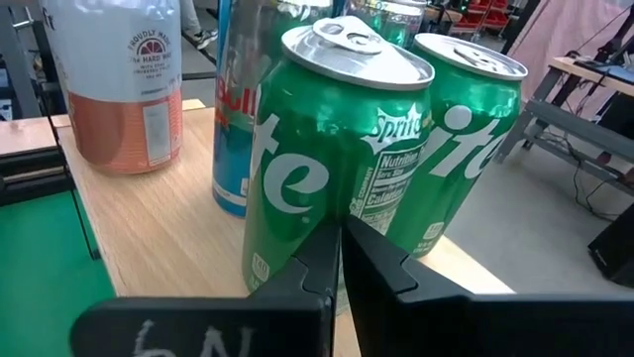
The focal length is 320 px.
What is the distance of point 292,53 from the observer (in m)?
0.100

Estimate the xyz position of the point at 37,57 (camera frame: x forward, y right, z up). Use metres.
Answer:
(1.323, -1.156, 0.491)

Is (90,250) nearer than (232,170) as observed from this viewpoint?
No

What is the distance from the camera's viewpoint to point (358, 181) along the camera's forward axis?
106mm

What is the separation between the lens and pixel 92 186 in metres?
0.198

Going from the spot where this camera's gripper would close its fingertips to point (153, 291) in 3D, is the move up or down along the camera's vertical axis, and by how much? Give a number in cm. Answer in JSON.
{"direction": "down", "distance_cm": 3.8}

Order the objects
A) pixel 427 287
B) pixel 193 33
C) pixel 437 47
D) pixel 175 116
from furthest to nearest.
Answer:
pixel 193 33 → pixel 175 116 → pixel 437 47 → pixel 427 287

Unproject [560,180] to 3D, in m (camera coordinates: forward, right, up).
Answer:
(2.445, 1.889, -0.044)

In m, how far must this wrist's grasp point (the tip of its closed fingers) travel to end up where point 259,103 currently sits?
0.053

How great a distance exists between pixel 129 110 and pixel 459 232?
183.7 centimetres

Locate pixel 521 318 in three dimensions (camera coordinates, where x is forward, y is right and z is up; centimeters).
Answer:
(3.5, 2.3, -1.6)

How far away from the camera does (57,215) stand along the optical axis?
13.61 inches

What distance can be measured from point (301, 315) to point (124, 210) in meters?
0.190

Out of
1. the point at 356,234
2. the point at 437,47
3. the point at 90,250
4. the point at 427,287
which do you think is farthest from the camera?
the point at 90,250

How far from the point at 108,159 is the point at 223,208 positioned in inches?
3.04

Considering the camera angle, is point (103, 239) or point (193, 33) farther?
point (193, 33)

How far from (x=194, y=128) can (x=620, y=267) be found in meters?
2.201

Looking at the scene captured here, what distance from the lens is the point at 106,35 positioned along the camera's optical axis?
154mm

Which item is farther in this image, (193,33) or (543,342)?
(193,33)

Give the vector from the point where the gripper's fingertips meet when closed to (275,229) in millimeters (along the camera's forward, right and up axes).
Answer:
(16, -26, -3)

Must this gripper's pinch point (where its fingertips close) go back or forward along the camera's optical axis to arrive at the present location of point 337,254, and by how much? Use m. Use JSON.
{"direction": "back", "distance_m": 0.032}

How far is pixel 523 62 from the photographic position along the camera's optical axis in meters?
3.817

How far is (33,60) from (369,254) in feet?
5.456

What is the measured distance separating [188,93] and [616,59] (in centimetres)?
301.7

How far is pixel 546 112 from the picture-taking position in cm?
223.6

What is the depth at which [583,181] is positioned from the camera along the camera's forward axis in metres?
2.380

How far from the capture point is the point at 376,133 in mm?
99
